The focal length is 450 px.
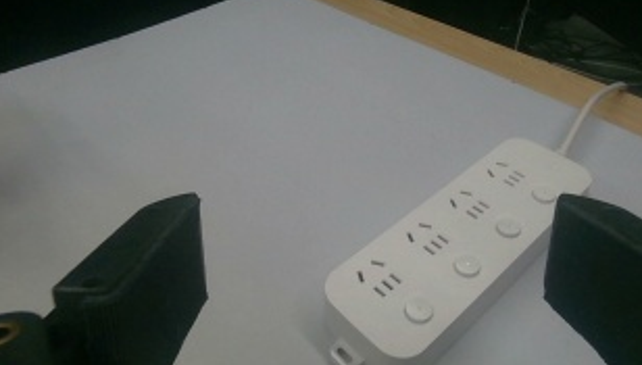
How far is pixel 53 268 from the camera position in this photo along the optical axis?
0.303 metres

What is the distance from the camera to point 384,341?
0.223m

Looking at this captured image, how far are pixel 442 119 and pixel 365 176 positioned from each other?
0.338ft

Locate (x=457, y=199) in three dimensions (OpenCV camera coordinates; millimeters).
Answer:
(88, 11, 292)

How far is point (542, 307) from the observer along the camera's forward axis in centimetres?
26.8

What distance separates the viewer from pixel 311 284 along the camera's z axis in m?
0.287

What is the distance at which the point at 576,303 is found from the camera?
0.088m

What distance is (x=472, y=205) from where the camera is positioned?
28.8cm

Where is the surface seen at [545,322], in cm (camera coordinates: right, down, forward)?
(13.1, 8.1, 26.0)

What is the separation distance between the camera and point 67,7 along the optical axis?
70.8cm

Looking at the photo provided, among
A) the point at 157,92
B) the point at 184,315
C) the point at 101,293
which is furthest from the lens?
the point at 157,92

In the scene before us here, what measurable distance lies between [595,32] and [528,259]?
1.878 m

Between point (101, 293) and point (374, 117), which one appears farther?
point (374, 117)

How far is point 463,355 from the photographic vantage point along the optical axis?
0.248 meters

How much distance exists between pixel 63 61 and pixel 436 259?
48.4cm

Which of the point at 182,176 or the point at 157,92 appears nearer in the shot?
the point at 182,176

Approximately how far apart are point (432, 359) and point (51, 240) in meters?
0.270

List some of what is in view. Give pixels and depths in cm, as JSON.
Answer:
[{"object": "power strip", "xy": [451, 253], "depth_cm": 26.1}]
